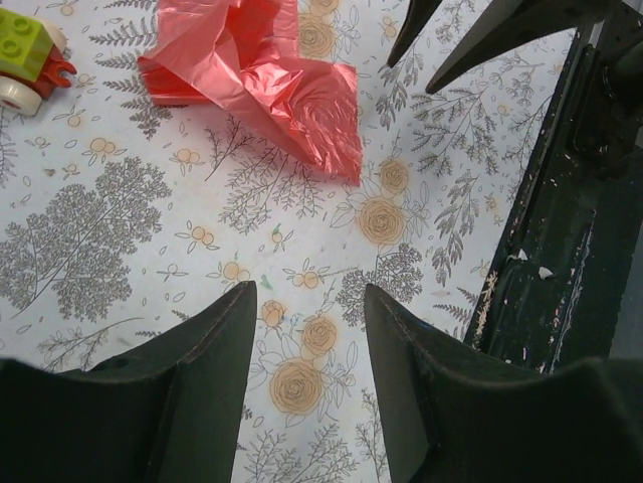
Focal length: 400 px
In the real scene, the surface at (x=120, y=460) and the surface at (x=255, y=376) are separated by 242 mm, point to point.
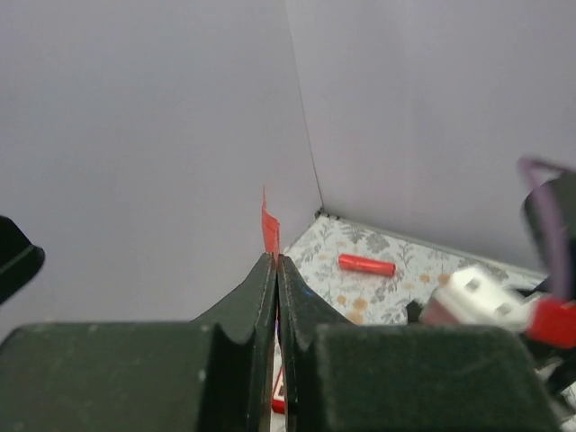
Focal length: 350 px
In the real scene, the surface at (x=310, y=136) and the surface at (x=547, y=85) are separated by 470 mm, point to point.
